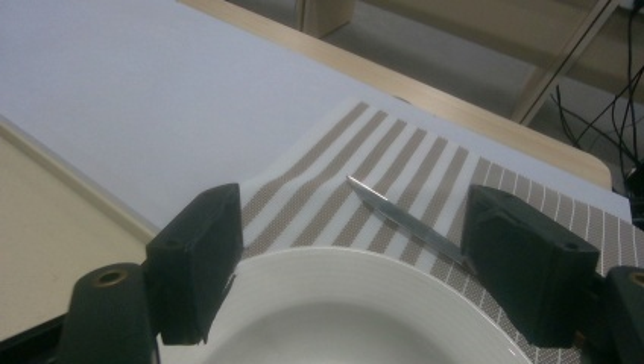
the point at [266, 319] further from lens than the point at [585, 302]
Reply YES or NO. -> YES.
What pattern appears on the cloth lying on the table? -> The cloth has a pattern of brownish-grey and white stripes.
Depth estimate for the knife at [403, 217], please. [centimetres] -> 26.5 centimeters.
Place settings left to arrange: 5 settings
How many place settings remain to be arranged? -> 5 settings
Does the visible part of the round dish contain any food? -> No, the visible part of the dish is empty.
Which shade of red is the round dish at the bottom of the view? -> It is not red; it is white.
